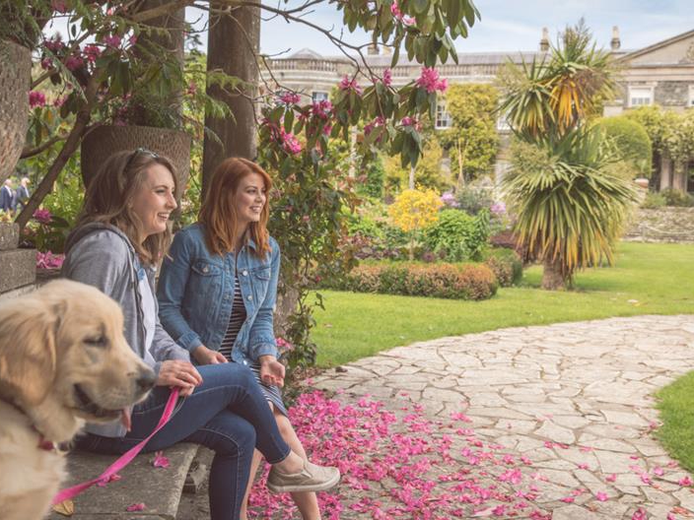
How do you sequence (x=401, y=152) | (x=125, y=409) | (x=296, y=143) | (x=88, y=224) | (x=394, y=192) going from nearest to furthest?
(x=125, y=409) → (x=88, y=224) → (x=401, y=152) → (x=296, y=143) → (x=394, y=192)

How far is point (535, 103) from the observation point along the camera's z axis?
15342mm

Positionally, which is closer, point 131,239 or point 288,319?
point 131,239

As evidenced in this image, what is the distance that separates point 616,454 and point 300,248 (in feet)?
8.53

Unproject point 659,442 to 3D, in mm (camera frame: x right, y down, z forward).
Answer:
(2216, 1295, 5306)

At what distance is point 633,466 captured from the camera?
4793 mm

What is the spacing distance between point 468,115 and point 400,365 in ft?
112

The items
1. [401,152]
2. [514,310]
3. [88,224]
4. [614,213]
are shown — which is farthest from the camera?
[614,213]

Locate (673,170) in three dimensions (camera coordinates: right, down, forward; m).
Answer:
(18.34, -5.01, 42.04)

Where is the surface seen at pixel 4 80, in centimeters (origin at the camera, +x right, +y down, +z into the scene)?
(-105, -55, 230)

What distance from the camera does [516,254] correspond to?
16663 millimetres

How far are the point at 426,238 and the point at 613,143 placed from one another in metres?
4.60

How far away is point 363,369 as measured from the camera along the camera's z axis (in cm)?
732

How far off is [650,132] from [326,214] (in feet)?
129

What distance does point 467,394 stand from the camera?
257 inches

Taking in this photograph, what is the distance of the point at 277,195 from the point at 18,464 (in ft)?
12.8

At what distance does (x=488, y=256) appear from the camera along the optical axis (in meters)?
15.7

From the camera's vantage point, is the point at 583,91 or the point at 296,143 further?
the point at 583,91

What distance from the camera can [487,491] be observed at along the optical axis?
4237 mm

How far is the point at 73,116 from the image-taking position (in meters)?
5.61

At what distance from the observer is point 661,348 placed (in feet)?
28.9

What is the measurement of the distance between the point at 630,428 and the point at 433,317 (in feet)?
16.9

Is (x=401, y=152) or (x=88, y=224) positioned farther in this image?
(x=401, y=152)
